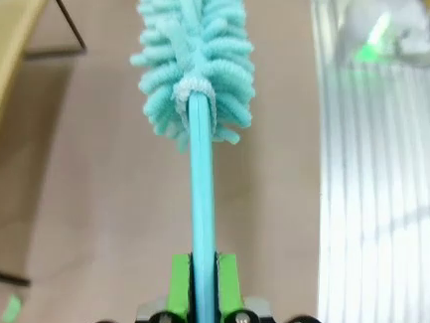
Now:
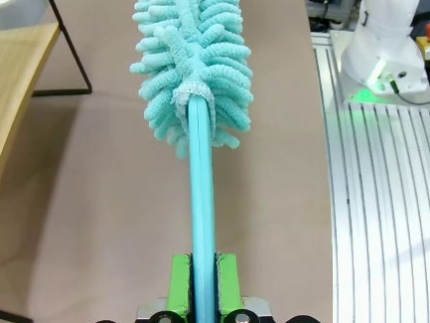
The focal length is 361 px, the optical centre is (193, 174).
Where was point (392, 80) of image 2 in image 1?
[395, 41]
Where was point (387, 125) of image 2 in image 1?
[388, 86]
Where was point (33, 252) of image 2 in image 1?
[30, 214]
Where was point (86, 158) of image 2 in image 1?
[81, 119]
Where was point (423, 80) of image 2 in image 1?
[428, 42]
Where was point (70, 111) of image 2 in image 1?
[63, 72]
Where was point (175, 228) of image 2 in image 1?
[166, 188]
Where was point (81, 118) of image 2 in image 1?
[76, 79]
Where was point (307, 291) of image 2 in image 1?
[294, 255]
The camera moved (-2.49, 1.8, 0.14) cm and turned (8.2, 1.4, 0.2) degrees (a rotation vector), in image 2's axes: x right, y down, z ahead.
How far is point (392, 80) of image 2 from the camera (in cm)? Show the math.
In image 1: (395, 41)
Lens distortion: too large to triangulate
Depth by eye ~ 69.2 cm
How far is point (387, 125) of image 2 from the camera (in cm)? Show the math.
In image 1: (388, 86)
Lens distortion: too large to triangulate
Depth by eye ~ 69.6 cm
